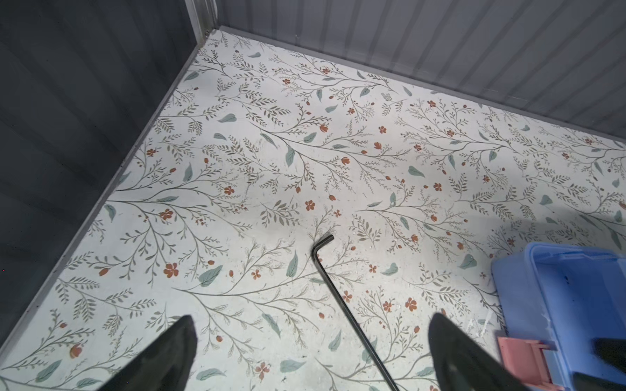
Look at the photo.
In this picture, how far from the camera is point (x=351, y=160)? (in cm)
42.2 centimetres
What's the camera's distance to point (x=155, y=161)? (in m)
0.368 metres
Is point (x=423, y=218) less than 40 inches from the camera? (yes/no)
Yes
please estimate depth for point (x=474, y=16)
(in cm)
44.3 centimetres
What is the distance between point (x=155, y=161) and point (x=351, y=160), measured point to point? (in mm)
320 millimetres
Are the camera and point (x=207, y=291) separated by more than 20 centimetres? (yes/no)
Yes
